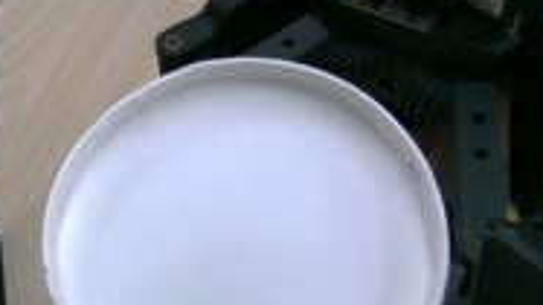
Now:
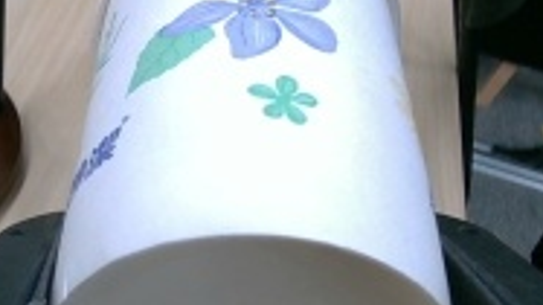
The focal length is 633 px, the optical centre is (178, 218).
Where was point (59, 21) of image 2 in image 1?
[37, 149]
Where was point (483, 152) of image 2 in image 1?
hidden
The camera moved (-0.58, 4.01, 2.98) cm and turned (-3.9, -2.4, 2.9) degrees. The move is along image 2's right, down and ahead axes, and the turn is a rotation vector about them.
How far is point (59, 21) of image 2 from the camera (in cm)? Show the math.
Same point in image 1: (37, 149)
Lens distortion: small
Without the rotation = (37, 149) rotated by (3.9, 2.4, -2.9) degrees = (59, 112)
Shift in y = 112 - 21 = 91 px
Pixels from centre = 112 - 218 = -106 px
Depth = (focal length * move down - pixels from centre * move ahead) / shift = (633 * 4.01 - (-106) * 2.98) / 91 = (2538.33 - (-315.88)) / 91 = 2854.21 / 91 = 31.4 cm
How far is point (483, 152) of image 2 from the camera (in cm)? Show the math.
Same point in image 1: hidden, so can't triangulate
Depth by eye ≈ 131.8 cm
